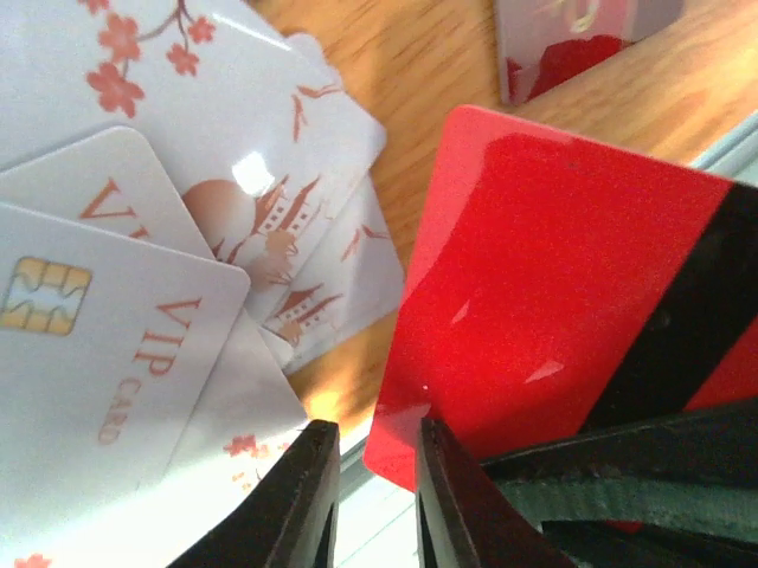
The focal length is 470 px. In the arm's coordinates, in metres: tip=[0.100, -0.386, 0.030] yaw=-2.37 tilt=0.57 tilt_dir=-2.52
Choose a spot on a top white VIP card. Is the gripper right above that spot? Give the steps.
Top white VIP card: at (116, 322)
Where the gripper would land: (363, 425)
Gap right in the image ≈ -0.038 m
Gap up in the image ≈ 0.036 m
Image right, in the arm's axes = (cos(yaw), sin(yaw)) = (cos(-2.37), sin(-2.37)) = (-0.717, -0.697)
Image up, in the arm's axes = (-sin(yaw), cos(yaw)) = (0.697, -0.717)
Move = gap right × image right + gap up × image up = -0.038 × (-0.717, -0.697) + 0.036 × (0.697, -0.717) = (0.052, 0.001) m
Target = tip + move = (0.100, -0.386) + (0.052, 0.001) = (0.152, -0.385) m
Distance to move = √(0.052² + 0.001²) = 0.052 m
Lined up (within 0.02 m)? 0.052 ≥ 0.02, so no
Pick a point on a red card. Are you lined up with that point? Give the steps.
Red card: at (583, 284)
Where the gripper would land: (363, 425)
Gap right in the image ≈ 0.022 m
Gap up in the image ≈ 0.043 m
Image right, in the arm's axes = (cos(yaw), sin(yaw)) = (cos(-2.37), sin(-2.37)) = (-0.717, -0.697)
Image up, in the arm's axes = (-sin(yaw), cos(yaw)) = (0.697, -0.717)
Move = gap right × image right + gap up × image up = 0.022 × (-0.717, -0.697) + 0.043 × (0.697, -0.717) = (0.014, -0.046) m
Target = tip + move = (0.100, -0.386) + (0.014, -0.046) = (0.114, -0.432) m
Distance to move = √(0.014² + (-0.046)²) = 0.048 m
Lined up (within 0.02 m)? 0.048 ≥ 0.02, so no
